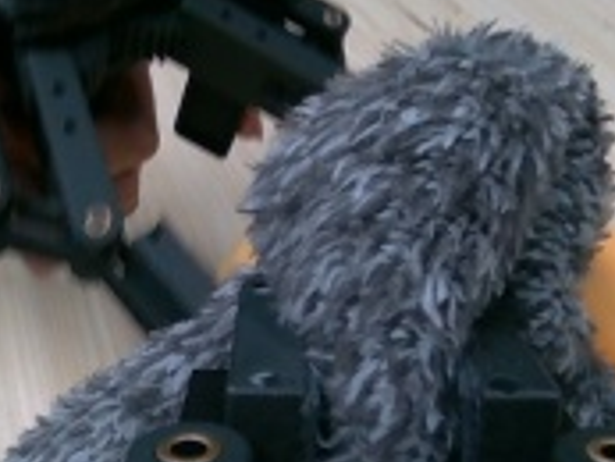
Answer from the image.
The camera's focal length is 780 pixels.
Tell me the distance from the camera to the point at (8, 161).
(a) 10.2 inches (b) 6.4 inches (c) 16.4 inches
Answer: b
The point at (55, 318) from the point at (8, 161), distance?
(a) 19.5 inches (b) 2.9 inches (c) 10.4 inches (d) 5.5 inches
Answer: d
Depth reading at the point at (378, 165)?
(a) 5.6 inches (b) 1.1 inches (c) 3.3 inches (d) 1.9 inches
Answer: c
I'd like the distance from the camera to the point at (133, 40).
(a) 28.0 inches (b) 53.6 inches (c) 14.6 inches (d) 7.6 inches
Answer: d
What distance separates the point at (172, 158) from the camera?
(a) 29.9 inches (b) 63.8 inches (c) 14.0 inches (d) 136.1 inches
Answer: c
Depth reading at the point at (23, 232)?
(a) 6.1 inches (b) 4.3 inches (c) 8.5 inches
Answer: a
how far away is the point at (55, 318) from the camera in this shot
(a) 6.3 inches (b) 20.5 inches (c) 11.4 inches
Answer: c
